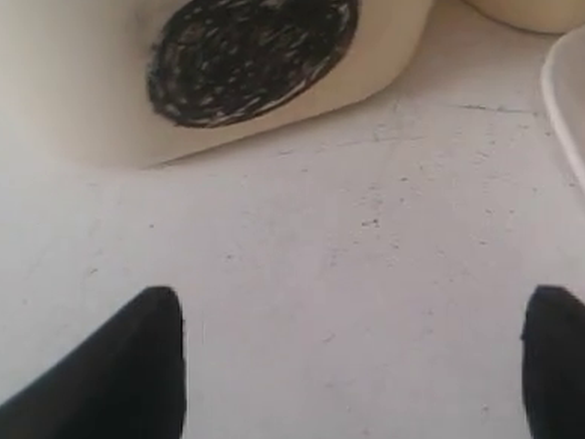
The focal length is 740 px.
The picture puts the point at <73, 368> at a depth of 3.7 inches.
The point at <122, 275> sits 9.5 inches from the camera.
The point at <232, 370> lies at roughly 8.8 inches from the camera.
